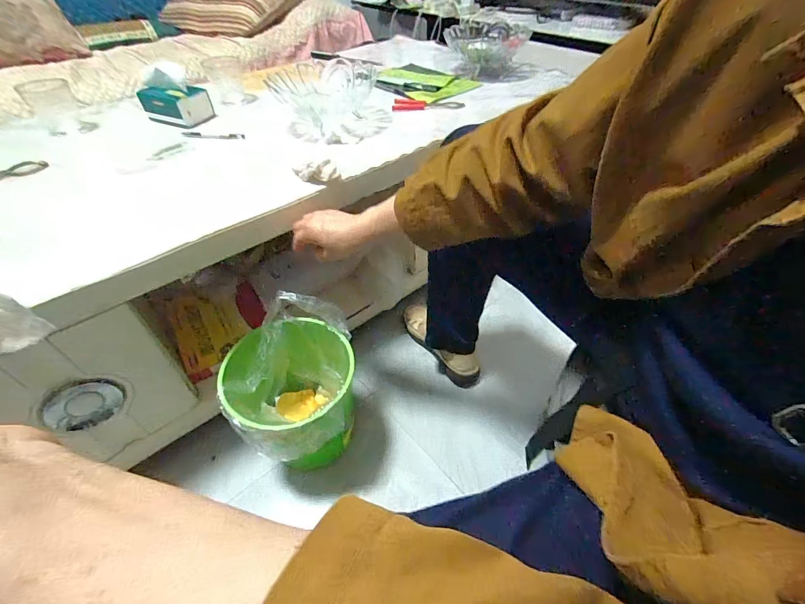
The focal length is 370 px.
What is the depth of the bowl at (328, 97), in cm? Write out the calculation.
Opposite edges: (264, 83), (374, 83)
Actual size ≈ 24.1 cm
Size in the image = 374 - 264 = 110 px
Depth = focal length * actual size / size in the image = 370 * 24.1 / 110 = 81.1 cm
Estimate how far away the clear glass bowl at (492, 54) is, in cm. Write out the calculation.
Opposite edges: (443, 36), (529, 36)
Actual size ≈ 23.9 cm
Size in the image = 529 - 443 = 86 px
Depth = focal length * actual size / size in the image = 370 * 23.9 / 86 = 102.8 cm
